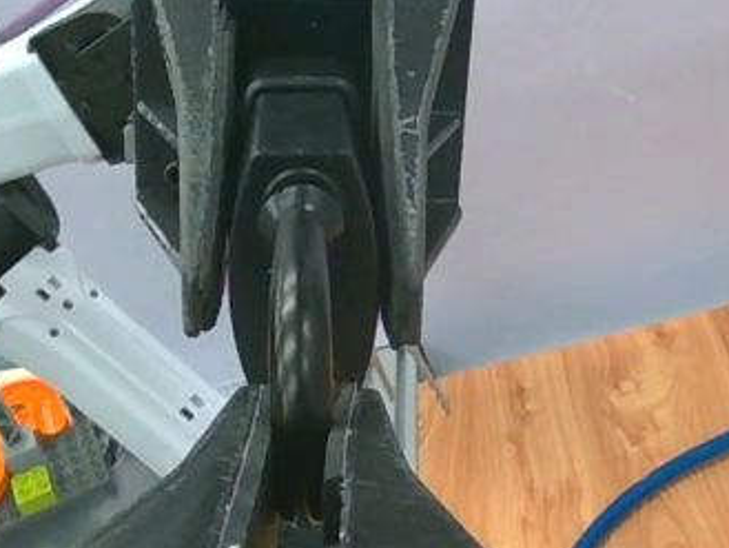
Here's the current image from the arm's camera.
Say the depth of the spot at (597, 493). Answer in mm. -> 654
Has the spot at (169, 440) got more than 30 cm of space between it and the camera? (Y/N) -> Y.
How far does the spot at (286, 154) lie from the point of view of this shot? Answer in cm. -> 15.4
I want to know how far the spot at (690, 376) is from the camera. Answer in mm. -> 716
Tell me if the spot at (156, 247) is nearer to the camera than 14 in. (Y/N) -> N.
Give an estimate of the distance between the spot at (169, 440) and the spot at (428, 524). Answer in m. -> 0.451
